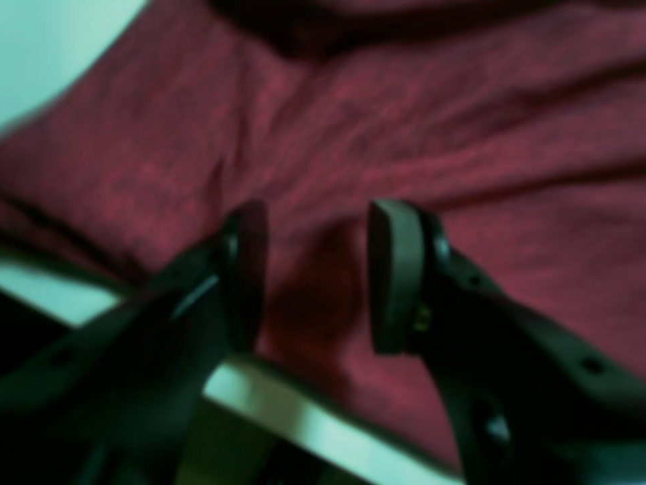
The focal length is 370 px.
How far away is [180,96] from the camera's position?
11.9 cm

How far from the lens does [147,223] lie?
0.118 metres

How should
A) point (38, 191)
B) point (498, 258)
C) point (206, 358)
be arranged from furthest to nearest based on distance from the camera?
1. point (498, 258)
2. point (38, 191)
3. point (206, 358)

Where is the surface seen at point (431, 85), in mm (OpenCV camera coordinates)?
(41, -59, 137)

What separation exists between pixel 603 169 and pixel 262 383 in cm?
16.1

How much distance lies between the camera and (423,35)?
136mm

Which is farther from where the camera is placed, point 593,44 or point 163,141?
point 593,44

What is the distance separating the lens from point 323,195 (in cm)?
13.0

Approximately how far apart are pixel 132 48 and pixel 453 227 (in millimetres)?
128

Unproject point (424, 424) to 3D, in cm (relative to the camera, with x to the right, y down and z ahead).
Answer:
(3.9, 6.9, 13.8)

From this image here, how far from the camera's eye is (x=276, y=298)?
0.420 feet

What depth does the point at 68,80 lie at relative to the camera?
4.42 inches

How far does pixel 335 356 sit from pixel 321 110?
8.7 cm

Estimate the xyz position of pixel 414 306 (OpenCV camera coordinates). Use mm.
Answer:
(22, 15, 89)

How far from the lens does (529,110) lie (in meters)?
0.146

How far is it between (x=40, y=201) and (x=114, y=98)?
39 millimetres

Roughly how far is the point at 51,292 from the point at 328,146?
3.97 inches

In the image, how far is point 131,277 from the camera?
117mm

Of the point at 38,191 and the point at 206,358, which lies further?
the point at 38,191

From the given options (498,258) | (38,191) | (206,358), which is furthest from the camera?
(498,258)

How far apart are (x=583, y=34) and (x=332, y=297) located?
0.488 ft

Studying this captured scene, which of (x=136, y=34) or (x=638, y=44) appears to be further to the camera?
(x=638, y=44)

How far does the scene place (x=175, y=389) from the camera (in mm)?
75
